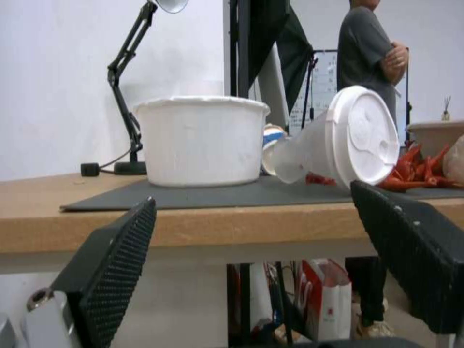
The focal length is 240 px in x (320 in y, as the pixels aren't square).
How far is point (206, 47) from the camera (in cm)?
81.1
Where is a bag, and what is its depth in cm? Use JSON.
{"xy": [323, 285], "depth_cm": 112.7}
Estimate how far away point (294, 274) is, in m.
1.532
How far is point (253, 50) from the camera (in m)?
1.055
